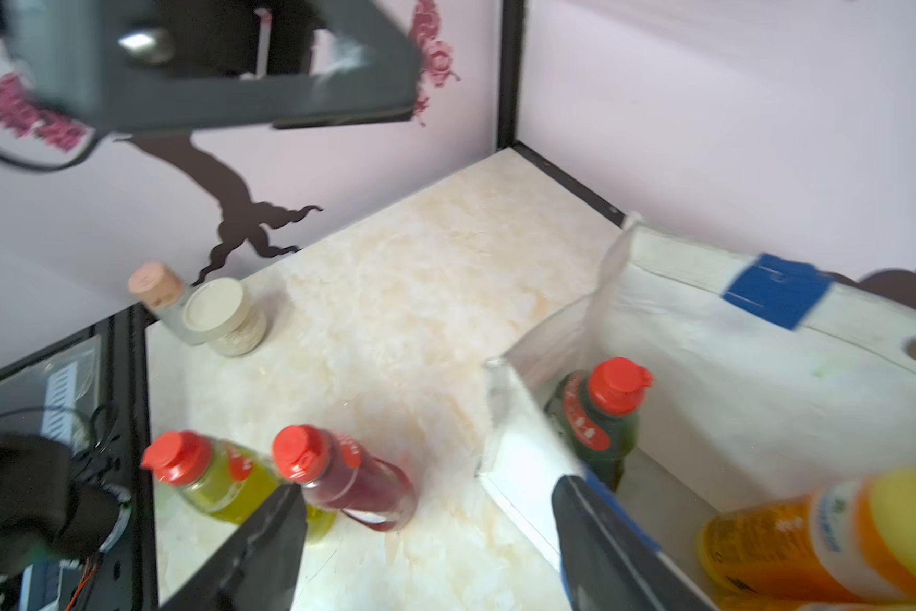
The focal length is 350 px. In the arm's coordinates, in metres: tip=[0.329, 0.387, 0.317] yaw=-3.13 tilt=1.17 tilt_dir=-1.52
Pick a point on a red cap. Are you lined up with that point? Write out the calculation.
Red cap: at (619, 386)
Spot straight below the gripper: (461, 584)
Offset right in the picture ≈ 0.102 m
Offset up in the picture ≈ 0.075 m
Picture right, in the arm's axes = (cos(yaw), sin(yaw)) = (cos(-3.13), sin(-3.13)) = (-1.000, -0.012)
Picture up, in the arm's axes = (-sin(yaw), cos(yaw)) = (0.012, -1.000)
Move = offset right * picture right + offset up * picture up = 0.102 * (-1.000, -0.012) + 0.075 * (0.012, -1.000) = (-0.101, -0.076) m
Goal = tip + move = (0.329, 0.387) + (-0.101, -0.076) = (0.228, 0.311) m
Distance to move = sqrt((-0.101)^2 + (-0.076)^2) = 0.126 m
Lined up (within 0.02 m)? 0.126 >= 0.02, so no
